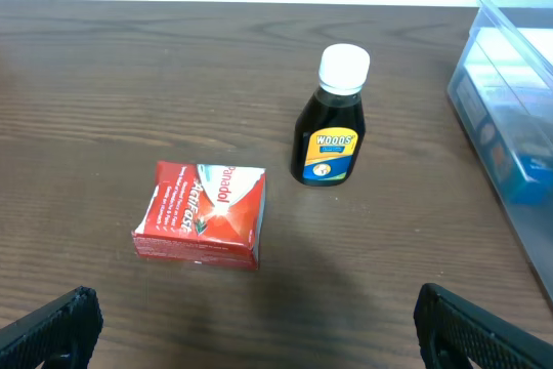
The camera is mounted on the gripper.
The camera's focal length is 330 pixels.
The straight-line distance between the gripper tips and the bottle is 16.8 centimetres.
Measured left/right from the fingertips, the red carton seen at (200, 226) sits 3.2 centimetres left.
Along the gripper's pointing direction, the red carton lies ahead of the fingertips by 11.4 centimetres.
